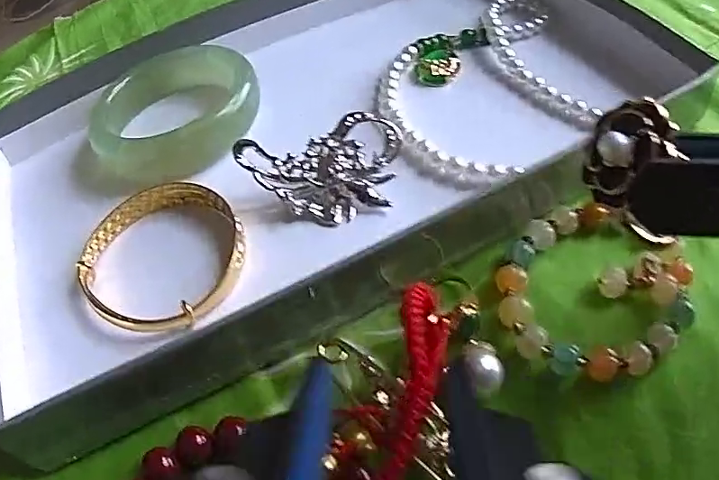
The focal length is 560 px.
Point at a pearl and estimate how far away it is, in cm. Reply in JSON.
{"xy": [492, 363], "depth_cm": 14.5}
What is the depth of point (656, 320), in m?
0.158
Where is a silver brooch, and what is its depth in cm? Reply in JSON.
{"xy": [323, 184], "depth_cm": 18.9}
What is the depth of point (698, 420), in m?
0.138
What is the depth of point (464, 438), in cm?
8.8
